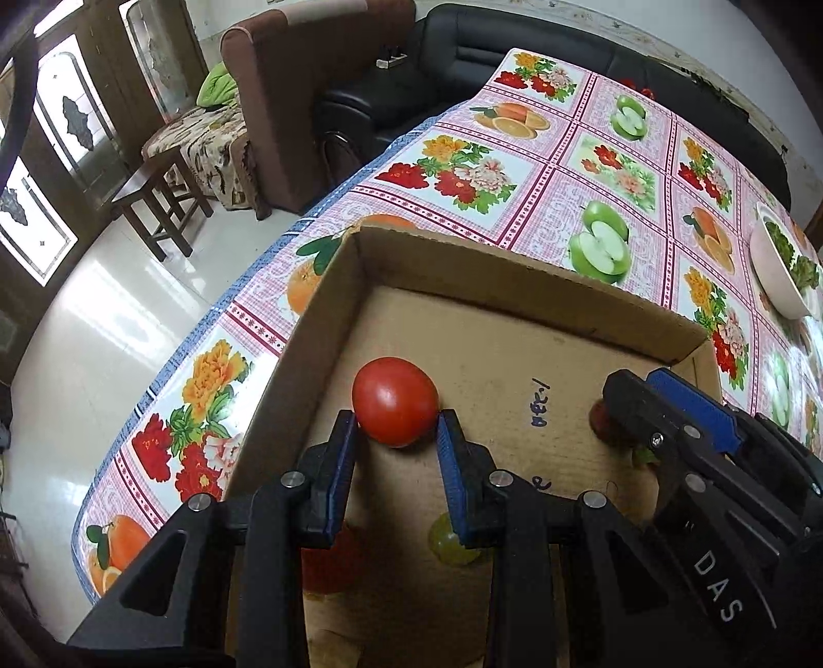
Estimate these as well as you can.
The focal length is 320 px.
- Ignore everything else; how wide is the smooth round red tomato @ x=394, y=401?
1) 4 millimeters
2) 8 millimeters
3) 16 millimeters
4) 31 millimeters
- 4
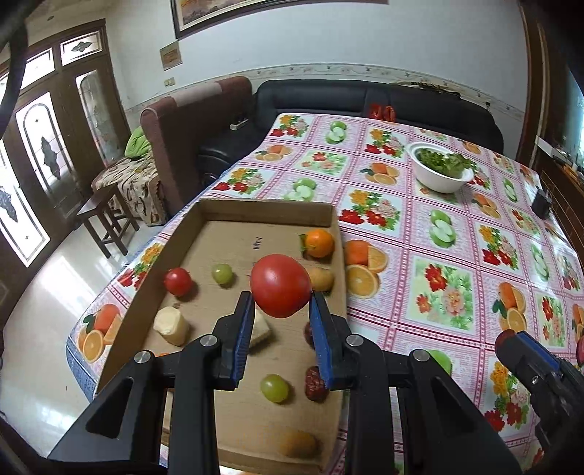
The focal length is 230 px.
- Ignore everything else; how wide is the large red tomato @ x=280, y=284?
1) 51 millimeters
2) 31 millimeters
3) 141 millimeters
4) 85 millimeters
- 2
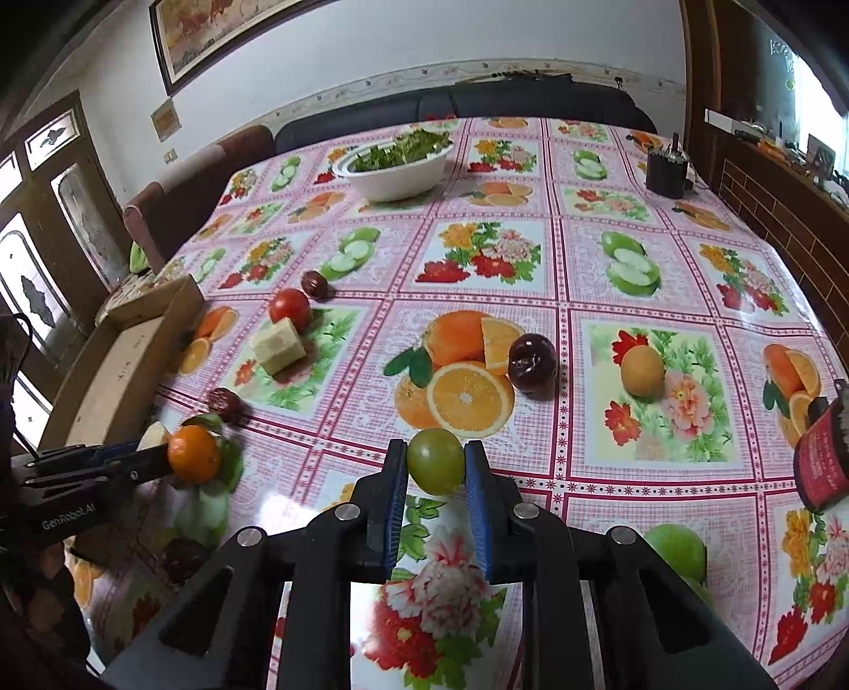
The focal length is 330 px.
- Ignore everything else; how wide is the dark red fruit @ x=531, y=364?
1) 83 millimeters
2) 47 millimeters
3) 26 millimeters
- 3
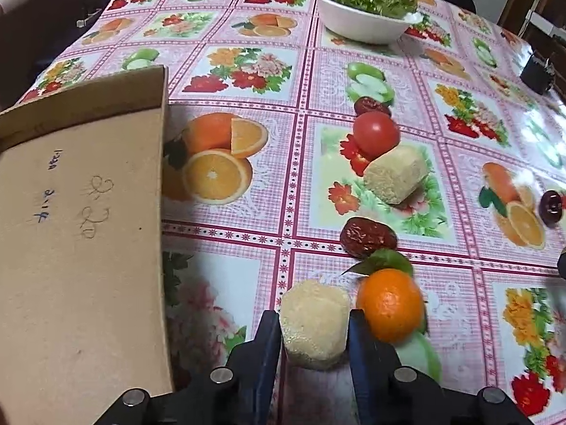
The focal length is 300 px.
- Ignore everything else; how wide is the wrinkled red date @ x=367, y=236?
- 21 millimeters
